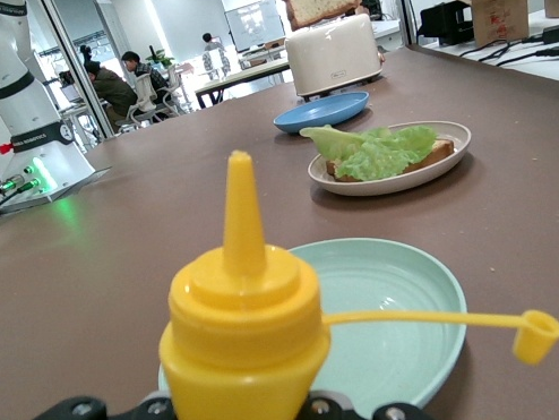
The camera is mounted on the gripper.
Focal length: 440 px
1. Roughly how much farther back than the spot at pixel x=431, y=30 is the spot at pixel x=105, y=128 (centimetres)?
32.6
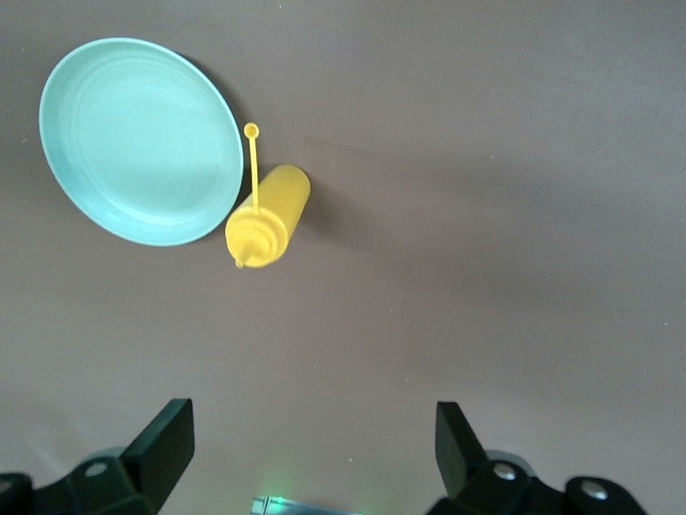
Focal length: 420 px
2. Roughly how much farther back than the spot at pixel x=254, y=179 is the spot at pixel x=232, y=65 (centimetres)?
6.7
